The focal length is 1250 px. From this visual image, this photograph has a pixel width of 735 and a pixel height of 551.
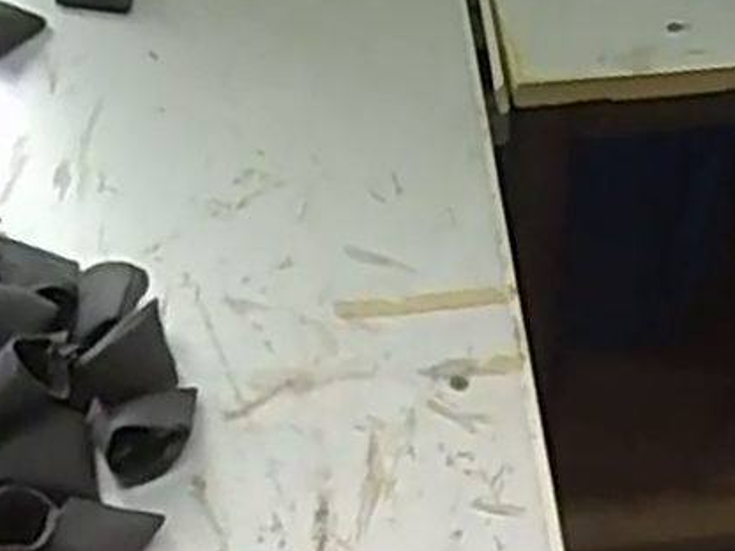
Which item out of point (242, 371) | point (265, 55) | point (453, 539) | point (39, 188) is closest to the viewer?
point (453, 539)

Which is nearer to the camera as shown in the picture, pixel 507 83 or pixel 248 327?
pixel 248 327

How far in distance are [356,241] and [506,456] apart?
0.135 metres

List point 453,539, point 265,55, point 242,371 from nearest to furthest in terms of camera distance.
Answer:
point 453,539 < point 242,371 < point 265,55

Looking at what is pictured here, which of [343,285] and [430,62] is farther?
[430,62]

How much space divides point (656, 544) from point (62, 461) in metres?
0.758

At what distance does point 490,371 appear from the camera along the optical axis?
0.533m

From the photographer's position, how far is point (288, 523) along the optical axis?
1.617 feet

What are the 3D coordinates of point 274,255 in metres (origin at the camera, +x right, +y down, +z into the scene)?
(-0.043, -0.010, 0.582)

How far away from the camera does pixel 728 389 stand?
110.9 centimetres

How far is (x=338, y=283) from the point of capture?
1.871 feet

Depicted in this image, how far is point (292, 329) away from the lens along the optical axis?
1.826 feet

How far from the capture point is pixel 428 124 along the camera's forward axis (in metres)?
0.628

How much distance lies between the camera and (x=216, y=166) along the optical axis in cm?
62.1

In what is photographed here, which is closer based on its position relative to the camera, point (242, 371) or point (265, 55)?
point (242, 371)

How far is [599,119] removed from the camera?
67.3 cm

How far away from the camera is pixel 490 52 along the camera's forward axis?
65.1 cm

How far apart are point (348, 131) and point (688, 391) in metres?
0.594

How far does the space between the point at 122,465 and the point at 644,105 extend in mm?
335

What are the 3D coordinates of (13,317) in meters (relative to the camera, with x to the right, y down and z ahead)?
(-0.147, 0.017, 0.530)

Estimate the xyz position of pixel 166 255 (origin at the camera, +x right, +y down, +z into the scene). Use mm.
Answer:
(-93, -10, 589)

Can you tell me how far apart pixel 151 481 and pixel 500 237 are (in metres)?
0.191

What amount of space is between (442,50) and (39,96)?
216mm
